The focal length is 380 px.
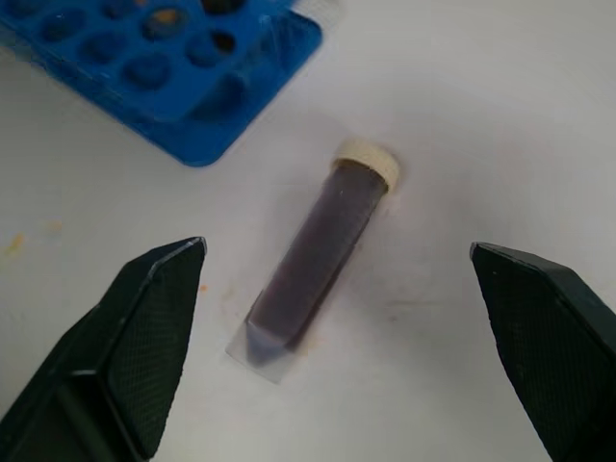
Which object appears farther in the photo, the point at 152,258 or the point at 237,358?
the point at 237,358

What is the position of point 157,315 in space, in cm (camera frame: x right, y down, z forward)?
(-2.7, 1.6, 7.0)

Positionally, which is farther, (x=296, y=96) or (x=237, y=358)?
(x=296, y=96)

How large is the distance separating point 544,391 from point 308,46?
9.72 inches

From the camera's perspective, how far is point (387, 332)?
18.1 centimetres

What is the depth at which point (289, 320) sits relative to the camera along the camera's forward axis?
17.3 centimetres

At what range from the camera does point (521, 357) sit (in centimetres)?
7.9

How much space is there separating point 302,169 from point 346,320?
89 mm

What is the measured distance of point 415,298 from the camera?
0.609 ft

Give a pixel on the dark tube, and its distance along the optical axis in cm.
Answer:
(312, 251), 18.3 cm

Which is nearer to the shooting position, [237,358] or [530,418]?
[530,418]

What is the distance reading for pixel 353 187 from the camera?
19.2cm

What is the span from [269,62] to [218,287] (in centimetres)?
14.6

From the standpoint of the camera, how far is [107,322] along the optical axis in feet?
0.198

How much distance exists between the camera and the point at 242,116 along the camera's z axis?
236 millimetres

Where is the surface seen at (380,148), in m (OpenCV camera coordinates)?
(0.045, -0.048, 0.221)

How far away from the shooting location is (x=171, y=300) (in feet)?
0.254

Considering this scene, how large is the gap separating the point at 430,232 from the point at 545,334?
0.432 feet
